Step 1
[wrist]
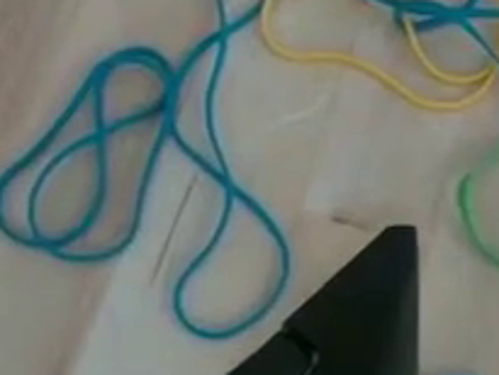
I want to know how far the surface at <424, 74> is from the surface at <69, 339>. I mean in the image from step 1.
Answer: 5.5 inches
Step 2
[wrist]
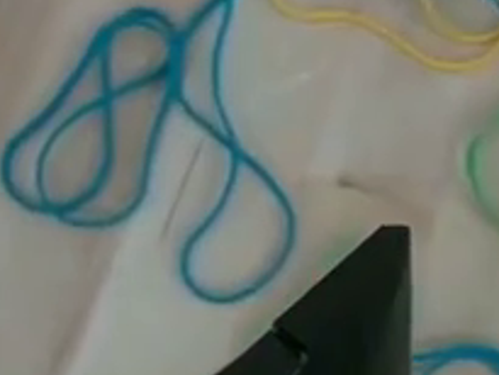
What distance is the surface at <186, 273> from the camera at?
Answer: 9.7 inches
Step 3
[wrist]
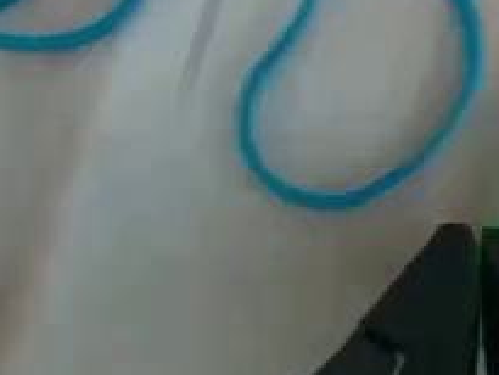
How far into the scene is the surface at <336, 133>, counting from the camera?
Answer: 4.4 inches
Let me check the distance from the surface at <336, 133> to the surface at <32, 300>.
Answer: 1.8 inches
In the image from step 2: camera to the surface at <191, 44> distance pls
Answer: 10.4 inches
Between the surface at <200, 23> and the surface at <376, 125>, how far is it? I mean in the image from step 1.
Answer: 2.7 inches
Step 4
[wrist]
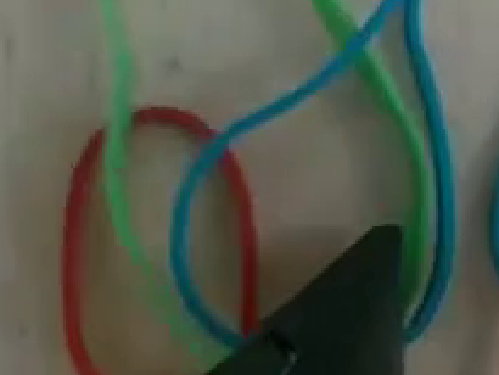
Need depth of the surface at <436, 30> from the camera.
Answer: 4.4 inches
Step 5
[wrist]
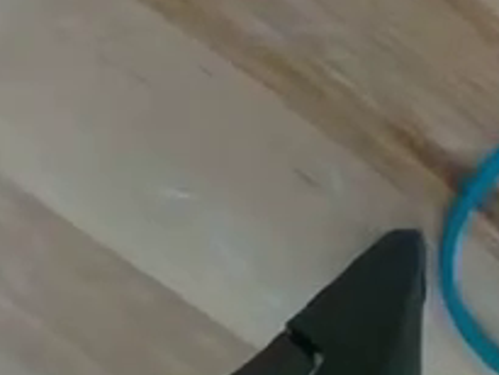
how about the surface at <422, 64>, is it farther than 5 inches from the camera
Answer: no
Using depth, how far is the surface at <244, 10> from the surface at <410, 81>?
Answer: 0.8 inches
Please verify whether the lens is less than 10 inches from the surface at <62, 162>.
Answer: yes
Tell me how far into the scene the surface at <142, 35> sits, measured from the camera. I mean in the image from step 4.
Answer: 4.5 inches
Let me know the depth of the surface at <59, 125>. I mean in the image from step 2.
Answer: 10.2 inches
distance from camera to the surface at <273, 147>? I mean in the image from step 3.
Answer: 4.4 inches
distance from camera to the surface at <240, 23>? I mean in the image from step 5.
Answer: 3.7 inches
